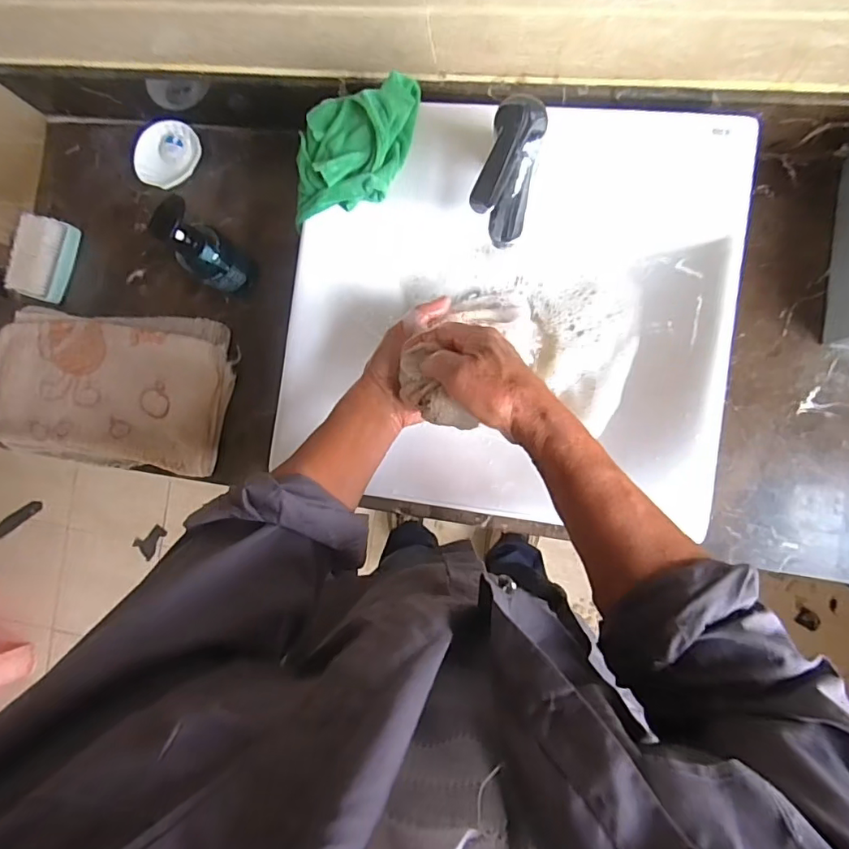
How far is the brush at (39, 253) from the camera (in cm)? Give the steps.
Edge pixels: (53, 218), (31, 299)
Actual size across the view ≈ 13.4 cm
Size in the image = sqrt((53 - 31)^2 + (299 - 218)^2) = 84 px
Focal length ≈ 520 px
Depth = focal length * actual size / size in the image = 520 * 13.4 / 84 = 83.0 cm
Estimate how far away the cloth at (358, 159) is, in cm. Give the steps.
Edge pixels: (415, 81), (298, 226)
Actual size across the view ≈ 21.2 cm
Size in the image = sqrt((415 - 298)^2 + (226 - 81)^2) = 186 px
Depth = focal length * actual size / size in the image = 520 * 21.2 / 186 = 59.3 cm
